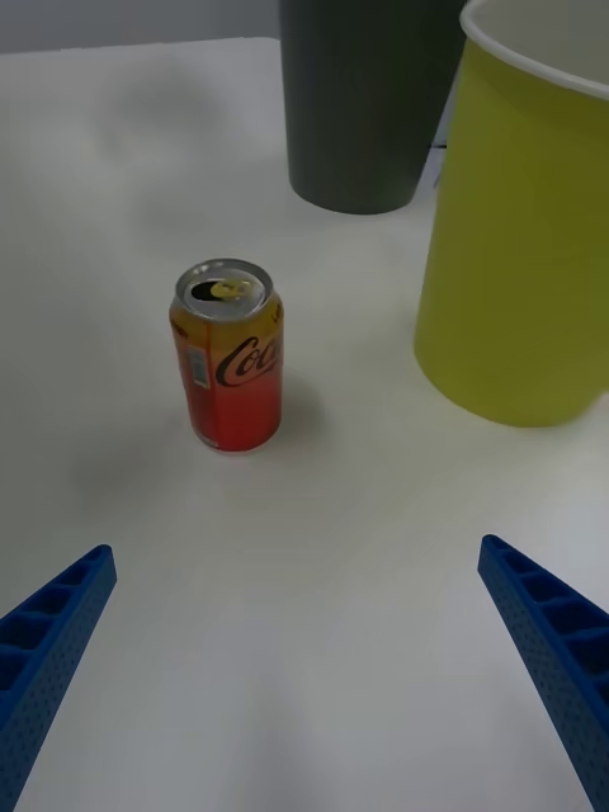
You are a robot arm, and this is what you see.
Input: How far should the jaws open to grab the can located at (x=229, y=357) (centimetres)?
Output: Approx. 6 centimetres
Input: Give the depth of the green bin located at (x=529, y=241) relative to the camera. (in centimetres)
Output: Approx. 27 centimetres
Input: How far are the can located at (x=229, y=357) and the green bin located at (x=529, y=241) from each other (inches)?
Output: Approx. 7 inches
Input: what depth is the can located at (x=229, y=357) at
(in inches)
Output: Approx. 11 inches
